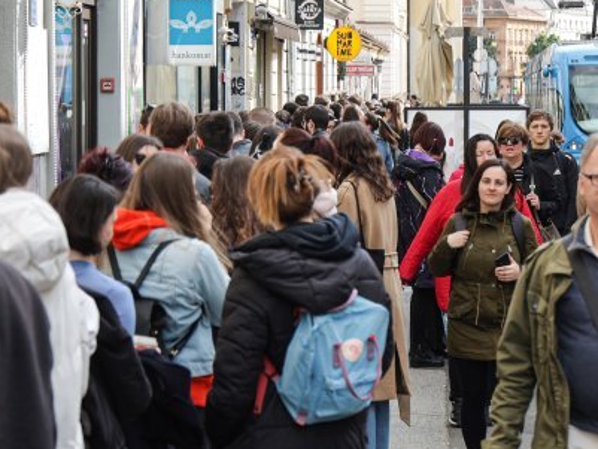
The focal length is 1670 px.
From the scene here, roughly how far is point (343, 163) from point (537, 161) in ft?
12.3

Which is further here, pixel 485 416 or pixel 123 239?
pixel 485 416

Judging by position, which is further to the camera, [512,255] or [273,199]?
[512,255]

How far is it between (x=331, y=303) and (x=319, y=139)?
384 cm

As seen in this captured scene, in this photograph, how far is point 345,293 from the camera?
557 centimetres

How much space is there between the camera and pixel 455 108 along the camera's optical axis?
1915cm

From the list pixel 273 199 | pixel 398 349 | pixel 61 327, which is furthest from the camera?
pixel 398 349

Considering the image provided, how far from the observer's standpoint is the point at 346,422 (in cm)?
559

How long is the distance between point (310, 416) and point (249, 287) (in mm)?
477

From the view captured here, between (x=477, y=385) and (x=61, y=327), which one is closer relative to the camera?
(x=61, y=327)

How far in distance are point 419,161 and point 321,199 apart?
6.33 metres

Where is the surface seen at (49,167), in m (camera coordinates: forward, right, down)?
(15.38, -2.31, -0.53)

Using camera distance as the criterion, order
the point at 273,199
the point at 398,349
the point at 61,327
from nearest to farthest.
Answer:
1. the point at 61,327
2. the point at 273,199
3. the point at 398,349

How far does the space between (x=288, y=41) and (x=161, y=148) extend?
3191 cm

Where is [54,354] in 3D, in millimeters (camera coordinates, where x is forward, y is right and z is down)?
(4780, -705, 375)

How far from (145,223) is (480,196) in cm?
286

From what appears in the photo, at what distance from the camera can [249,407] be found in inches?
217

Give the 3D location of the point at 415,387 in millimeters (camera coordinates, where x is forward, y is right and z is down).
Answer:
(11420, 789, 1105)

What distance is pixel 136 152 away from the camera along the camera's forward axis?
27.9 feet

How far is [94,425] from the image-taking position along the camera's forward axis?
5.41m

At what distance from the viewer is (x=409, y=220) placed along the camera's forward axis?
40.7 feet

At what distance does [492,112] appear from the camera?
1900 cm

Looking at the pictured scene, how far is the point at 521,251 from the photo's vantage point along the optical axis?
864cm
